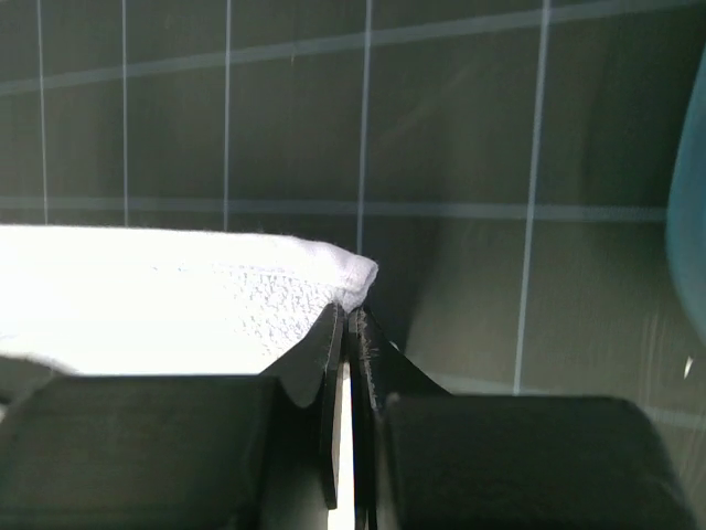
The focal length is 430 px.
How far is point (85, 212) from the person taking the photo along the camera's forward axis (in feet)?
1.25

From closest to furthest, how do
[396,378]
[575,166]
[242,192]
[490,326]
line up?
[396,378], [575,166], [490,326], [242,192]

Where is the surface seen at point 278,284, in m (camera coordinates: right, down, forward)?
(-0.028, 0.007, 0.156)

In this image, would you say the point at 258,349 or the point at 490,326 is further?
the point at 490,326

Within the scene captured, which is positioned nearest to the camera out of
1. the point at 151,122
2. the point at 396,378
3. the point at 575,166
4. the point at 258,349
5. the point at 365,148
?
the point at 396,378

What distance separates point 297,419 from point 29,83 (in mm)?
496

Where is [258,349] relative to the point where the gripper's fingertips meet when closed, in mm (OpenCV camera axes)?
(-35, 15, 19)

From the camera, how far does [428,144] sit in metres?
0.27

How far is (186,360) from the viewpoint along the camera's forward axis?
179 mm

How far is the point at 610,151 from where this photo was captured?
0.755ft

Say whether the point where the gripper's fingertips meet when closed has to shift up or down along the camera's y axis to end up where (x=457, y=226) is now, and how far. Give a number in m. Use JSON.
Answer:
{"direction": "up", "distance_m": 0.041}

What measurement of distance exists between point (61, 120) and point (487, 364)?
0.41 metres

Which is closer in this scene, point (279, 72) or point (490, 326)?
point (490, 326)

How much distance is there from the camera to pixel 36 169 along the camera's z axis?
1.318 feet

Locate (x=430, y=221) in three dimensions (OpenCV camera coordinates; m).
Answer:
(0.047, -0.027, 0.269)

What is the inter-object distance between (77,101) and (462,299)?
0.37 metres

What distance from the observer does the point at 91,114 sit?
370 millimetres

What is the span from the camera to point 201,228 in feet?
1.10

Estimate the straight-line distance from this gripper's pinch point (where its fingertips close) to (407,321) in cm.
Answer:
13.6

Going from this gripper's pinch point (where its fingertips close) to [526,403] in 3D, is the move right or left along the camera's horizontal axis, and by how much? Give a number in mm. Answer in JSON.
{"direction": "right", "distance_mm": 16}

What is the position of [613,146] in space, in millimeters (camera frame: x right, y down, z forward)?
(139, -63, 229)

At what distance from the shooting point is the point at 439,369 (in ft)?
0.90

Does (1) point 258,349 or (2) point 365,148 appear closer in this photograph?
(1) point 258,349

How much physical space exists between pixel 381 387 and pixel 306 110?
0.25 m

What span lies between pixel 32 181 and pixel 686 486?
550 mm

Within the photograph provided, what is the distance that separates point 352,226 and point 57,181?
29.4cm

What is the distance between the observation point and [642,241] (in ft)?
0.75
